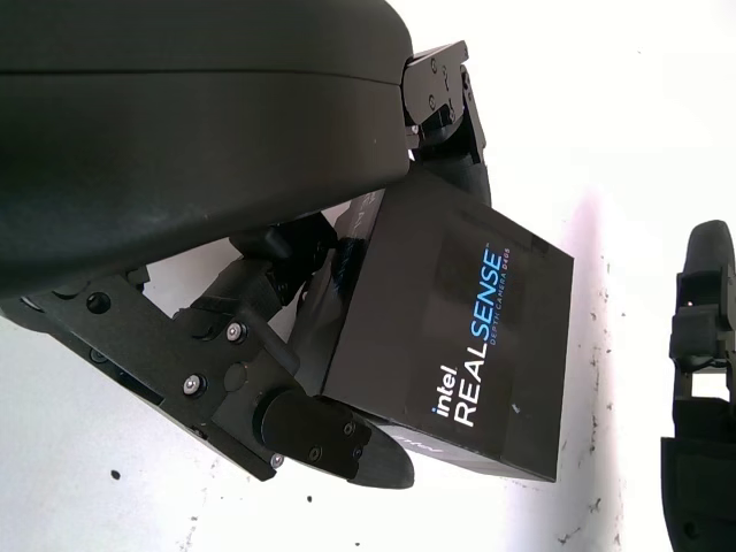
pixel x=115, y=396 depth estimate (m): 0.161
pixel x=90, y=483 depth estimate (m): 0.152
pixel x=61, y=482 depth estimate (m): 0.149
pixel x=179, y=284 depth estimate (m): 0.173
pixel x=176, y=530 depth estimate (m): 0.160
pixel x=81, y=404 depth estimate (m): 0.156
